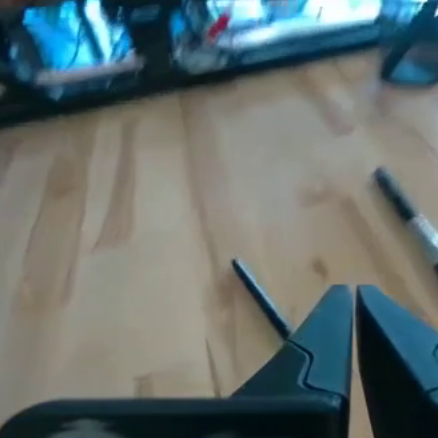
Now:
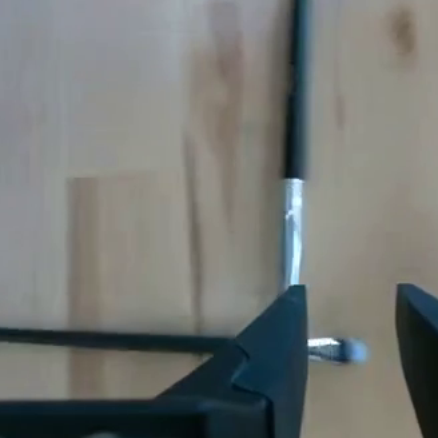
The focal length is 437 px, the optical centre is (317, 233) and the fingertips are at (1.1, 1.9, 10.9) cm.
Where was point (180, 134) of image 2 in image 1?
[204, 340]
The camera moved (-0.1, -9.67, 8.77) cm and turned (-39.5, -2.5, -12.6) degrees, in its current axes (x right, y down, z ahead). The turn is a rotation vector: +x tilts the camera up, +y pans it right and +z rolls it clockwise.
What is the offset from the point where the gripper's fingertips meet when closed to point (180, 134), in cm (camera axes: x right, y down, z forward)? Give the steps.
Same point in image 1: (204, 340)
Lens distortion: small
Without the rotation = (204, 340) rotated by (39.5, 2.5, 12.6) degrees = (229, -4)
Shift in y = -4 - 134 = -138 px
Pixels from centre = -4 - 233 = -237 px
Depth = (focal length * move down - pixels from centre * move ahead) / shift = (437 * (-9.67) - (-237) * 8.77) / (-138) = (-4225.79 - (-2078.49)) / (-138) = -2147.3 / (-138) = 15.6 cm
Right of the camera = (x - centre x) * depth / focal length = (180 - 317) * 15.6 / 437 = -4.9 cm
Down from the camera = (y - centre y) * depth / focal length = (134 - 233) * 15.6 / 437 = -3.5 cm
From the fingertips = (right, down, depth) - fingertips = (-4.9, -3.5, 15.6) - (1.1, 1.9, 10.9) = (-6.0, -5.4, 4.7) cm
Between the fingers? no
